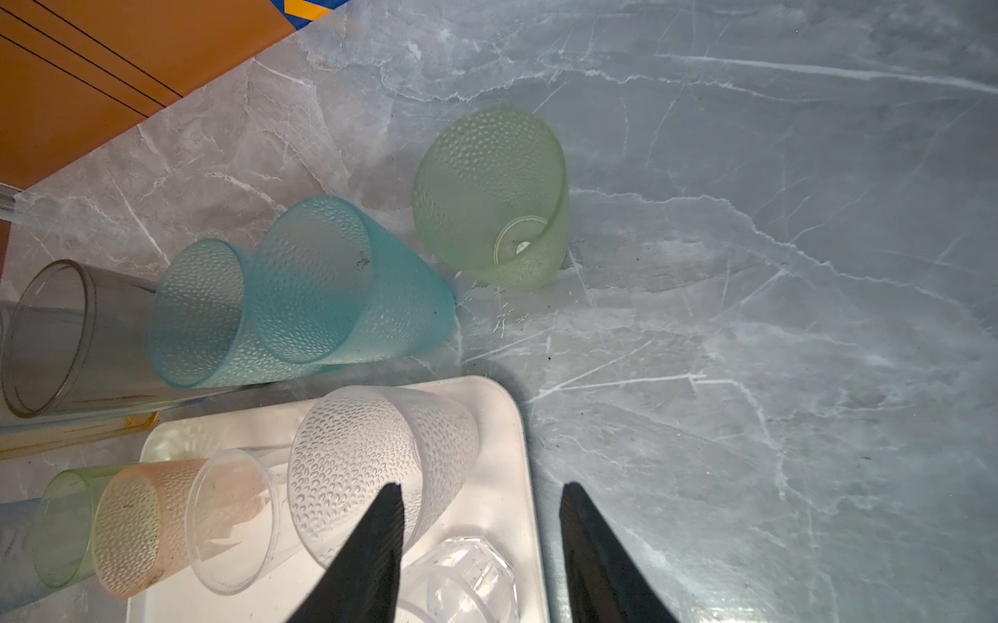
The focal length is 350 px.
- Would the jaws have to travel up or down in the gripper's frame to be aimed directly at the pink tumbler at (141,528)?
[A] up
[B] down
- B
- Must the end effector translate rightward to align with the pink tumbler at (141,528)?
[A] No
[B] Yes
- A
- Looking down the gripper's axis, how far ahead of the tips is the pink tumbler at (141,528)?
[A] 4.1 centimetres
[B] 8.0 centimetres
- B
